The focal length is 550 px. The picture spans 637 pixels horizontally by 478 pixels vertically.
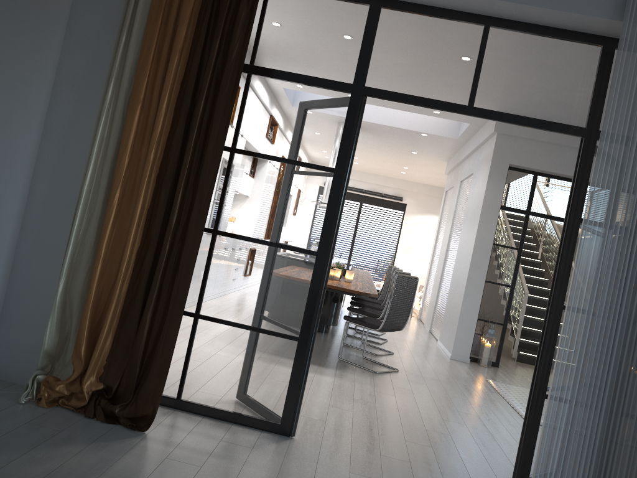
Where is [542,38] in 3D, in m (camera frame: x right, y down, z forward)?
(1.33, -1.10, 3.27)

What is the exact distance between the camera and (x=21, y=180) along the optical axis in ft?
10.4

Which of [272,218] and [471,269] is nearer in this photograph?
[272,218]

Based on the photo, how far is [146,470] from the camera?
8.21ft

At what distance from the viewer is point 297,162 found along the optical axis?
3.35m

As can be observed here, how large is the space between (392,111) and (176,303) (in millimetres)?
7265

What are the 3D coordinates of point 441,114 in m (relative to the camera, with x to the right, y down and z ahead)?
(1.81, -1.61, 8.09)

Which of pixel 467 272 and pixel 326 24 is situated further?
pixel 467 272

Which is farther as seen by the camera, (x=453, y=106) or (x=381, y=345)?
(x=381, y=345)

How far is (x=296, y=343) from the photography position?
3.31 m

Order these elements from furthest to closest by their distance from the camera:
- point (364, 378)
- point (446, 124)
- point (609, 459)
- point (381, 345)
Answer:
point (446, 124) > point (381, 345) > point (364, 378) > point (609, 459)

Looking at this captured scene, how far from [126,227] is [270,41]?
142cm

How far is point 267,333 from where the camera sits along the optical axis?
10.9 ft

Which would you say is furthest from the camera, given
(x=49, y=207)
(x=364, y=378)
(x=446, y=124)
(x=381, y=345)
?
(x=446, y=124)

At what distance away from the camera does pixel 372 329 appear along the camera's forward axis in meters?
5.57

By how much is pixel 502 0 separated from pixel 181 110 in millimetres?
1894

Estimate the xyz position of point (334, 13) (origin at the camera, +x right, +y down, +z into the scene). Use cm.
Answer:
(10, -129, 338)

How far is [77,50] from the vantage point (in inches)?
128

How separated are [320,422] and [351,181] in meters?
12.5

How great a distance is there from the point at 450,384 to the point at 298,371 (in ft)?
9.70

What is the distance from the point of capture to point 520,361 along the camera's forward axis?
8.35 m

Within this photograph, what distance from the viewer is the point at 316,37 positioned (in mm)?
3377

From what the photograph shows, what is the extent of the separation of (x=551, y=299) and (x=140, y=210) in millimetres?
2398
